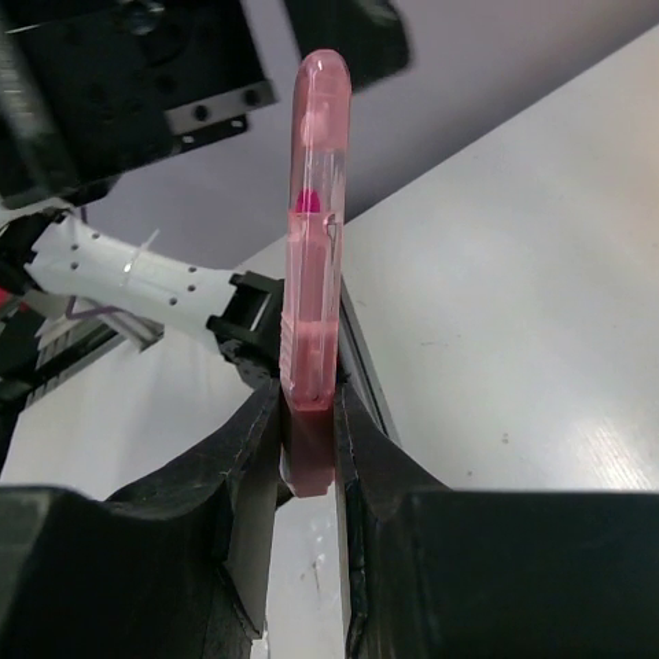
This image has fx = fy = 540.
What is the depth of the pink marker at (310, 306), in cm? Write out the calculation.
True span ≈ 10.7 cm
Edge pixels: (302, 495), (323, 49)
Span in pixels = √((323 - 302)² + (495 - 49)²) = 446 px
Distance = focal length × true span / span in pixels = 540 × 10.7 / 446 = 13.0 cm
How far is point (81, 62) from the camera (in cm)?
17.1
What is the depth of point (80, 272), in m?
0.482
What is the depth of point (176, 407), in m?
0.685
